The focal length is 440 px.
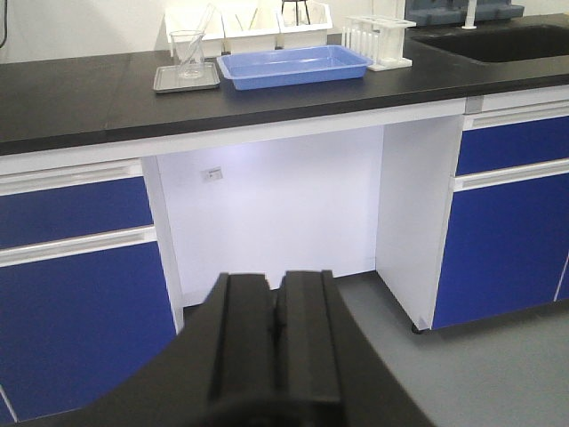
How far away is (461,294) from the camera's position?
117.7 cm

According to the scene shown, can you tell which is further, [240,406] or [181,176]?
[181,176]

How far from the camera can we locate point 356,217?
1440 millimetres

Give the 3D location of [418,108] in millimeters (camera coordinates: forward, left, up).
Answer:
(879, -288, 175)

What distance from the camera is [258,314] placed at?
9.8 cm

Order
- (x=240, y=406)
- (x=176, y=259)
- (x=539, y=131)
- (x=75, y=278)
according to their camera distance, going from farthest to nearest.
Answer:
(x=176, y=259) > (x=539, y=131) > (x=75, y=278) > (x=240, y=406)

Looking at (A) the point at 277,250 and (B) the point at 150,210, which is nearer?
(B) the point at 150,210

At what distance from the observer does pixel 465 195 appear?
1025mm

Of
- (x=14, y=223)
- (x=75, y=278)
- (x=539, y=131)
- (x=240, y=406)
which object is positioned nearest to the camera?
(x=240, y=406)

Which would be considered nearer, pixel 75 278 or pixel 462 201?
pixel 75 278

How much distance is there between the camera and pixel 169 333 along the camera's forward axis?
3.308 ft

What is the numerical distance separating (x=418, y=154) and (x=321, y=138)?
0.928ft

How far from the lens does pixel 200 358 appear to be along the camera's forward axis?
0.261 feet

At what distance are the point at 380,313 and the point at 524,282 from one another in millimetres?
418

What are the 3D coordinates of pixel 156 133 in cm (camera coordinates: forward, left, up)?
(78.6, 21.0, 11.0)

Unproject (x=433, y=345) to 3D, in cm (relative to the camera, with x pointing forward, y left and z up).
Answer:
(127.0, -45.8, -43.2)

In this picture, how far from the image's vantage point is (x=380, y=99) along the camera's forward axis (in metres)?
0.850

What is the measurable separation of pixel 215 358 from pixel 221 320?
0.044 ft

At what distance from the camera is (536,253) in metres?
1.163

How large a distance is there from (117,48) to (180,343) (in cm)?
148.7

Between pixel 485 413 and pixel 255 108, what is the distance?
0.919 m

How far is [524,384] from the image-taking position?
113.6 cm

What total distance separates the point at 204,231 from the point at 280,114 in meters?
0.616
